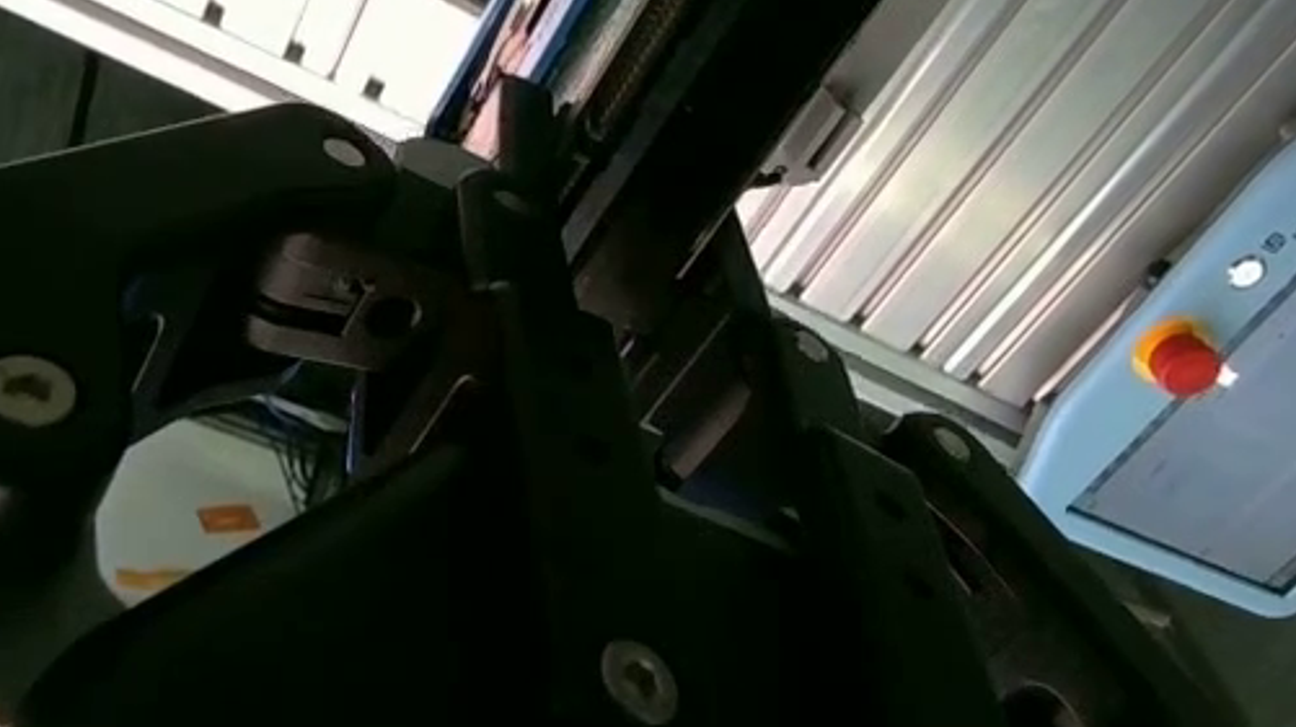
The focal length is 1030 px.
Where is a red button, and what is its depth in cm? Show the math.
Pixel: (1183, 360)
Edge pixels: (1160, 345), (1210, 386)
Apparent size = √((1210 - 1160)² + (386 - 345)²) = 65 px
True size ≈ 3.0 cm
Distance from the camera = focal length × true size / apparent size = 1030 × 3.0 / 65 = 47.5 cm
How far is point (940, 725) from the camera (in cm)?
7.3
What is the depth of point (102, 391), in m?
0.07
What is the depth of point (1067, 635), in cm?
9.9
